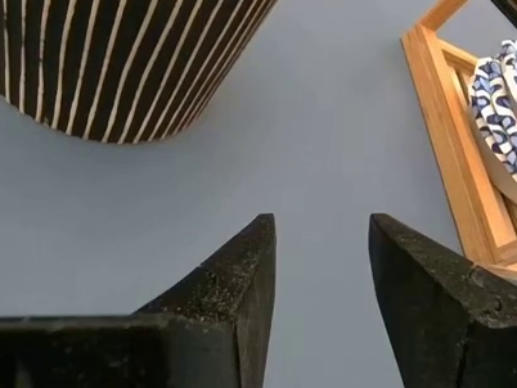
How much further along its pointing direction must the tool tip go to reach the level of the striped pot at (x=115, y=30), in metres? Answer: 0.060 metres
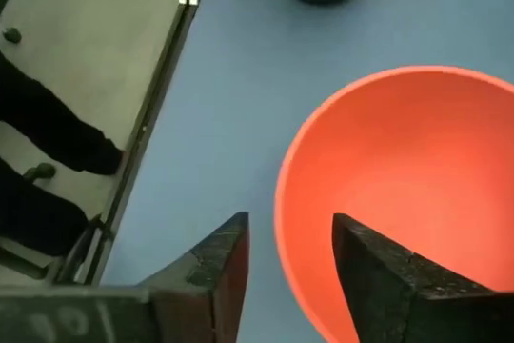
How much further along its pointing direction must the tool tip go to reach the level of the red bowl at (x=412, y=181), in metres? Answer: 0.100 metres
